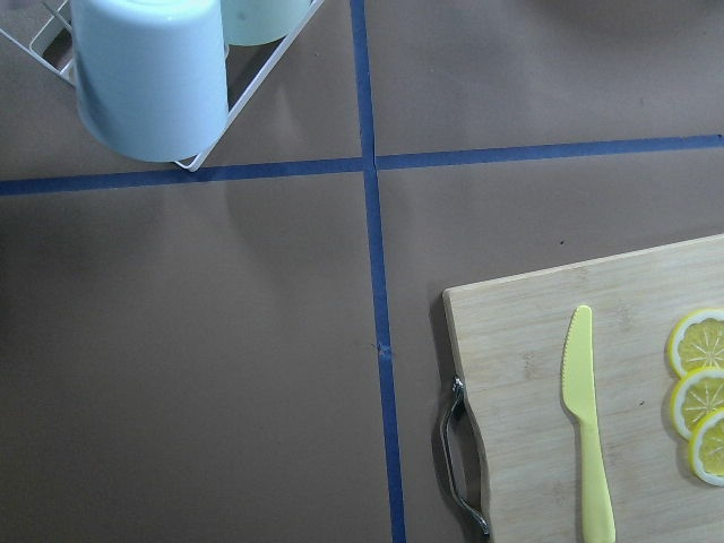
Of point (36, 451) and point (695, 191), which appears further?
point (695, 191)

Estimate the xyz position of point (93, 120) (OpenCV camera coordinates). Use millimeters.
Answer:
(-131, -75, 256)

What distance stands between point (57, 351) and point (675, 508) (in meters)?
0.456

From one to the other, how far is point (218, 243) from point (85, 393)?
0.451 feet

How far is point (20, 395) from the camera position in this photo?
0.359 m

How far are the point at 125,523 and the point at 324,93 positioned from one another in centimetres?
33.2

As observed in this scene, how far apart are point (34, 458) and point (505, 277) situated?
1.152 feet

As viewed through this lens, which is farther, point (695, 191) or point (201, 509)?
point (695, 191)

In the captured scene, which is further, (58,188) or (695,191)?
(695,191)

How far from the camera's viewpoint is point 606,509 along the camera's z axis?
375mm

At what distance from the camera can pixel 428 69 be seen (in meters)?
0.380

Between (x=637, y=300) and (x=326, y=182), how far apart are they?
0.784ft

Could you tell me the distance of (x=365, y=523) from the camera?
1.237ft

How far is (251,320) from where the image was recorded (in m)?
0.371

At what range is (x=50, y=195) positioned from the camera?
0.361 metres

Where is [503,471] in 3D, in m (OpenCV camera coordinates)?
(0.100, 0.140, 0.374)

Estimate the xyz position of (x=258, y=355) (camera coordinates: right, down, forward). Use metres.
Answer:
(-0.073, 0.057, 0.372)

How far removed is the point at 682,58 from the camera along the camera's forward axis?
1.290ft

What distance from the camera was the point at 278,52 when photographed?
1.201ft

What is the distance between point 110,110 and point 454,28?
25.0 cm

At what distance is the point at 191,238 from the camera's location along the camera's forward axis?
368mm
